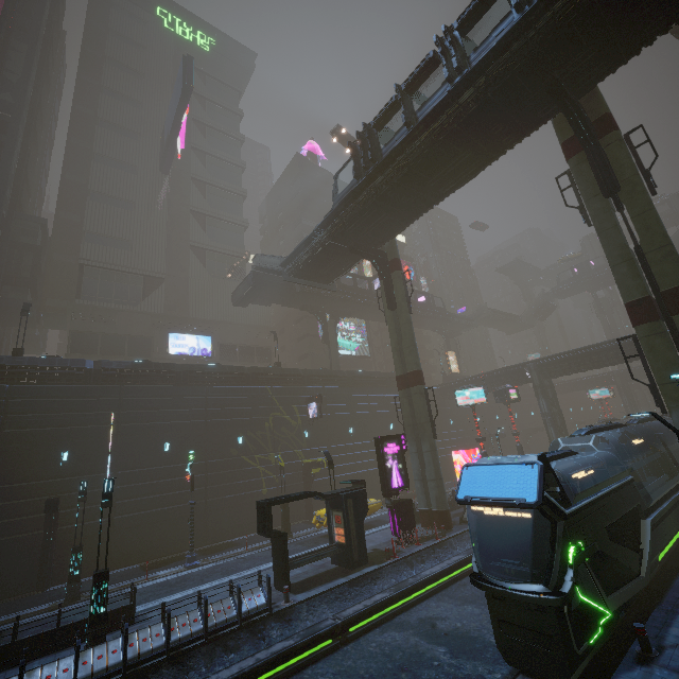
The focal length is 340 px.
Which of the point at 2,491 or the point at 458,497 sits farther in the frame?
the point at 2,491

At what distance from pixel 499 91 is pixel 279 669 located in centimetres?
2427

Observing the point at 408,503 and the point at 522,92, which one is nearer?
the point at 522,92

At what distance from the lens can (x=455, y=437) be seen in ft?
152

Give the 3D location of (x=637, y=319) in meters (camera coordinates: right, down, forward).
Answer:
(12.70, -0.84, 14.48)

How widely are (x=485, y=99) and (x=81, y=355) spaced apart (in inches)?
1664

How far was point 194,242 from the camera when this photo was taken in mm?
48719

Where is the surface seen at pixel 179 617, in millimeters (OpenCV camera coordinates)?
(-5647, 9850, 12008)

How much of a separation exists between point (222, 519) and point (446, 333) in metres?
45.4

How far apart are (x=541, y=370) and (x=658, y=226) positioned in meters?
25.3

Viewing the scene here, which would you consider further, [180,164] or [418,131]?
[180,164]

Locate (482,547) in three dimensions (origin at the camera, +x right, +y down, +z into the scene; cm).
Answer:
(428, 626, 1019)

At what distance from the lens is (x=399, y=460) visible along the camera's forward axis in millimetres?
21234

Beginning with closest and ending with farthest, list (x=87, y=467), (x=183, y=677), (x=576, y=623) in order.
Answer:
(x=576, y=623) < (x=183, y=677) < (x=87, y=467)

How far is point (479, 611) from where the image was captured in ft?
44.2

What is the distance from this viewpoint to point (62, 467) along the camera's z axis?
21797 millimetres

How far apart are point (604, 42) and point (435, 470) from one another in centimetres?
2264

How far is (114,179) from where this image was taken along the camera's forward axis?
4466cm

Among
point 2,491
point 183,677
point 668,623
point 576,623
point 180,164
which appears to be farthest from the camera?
point 180,164

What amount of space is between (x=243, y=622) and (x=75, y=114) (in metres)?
63.8

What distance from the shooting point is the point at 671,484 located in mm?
15023

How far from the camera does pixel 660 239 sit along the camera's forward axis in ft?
46.4

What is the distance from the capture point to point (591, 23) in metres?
13.2
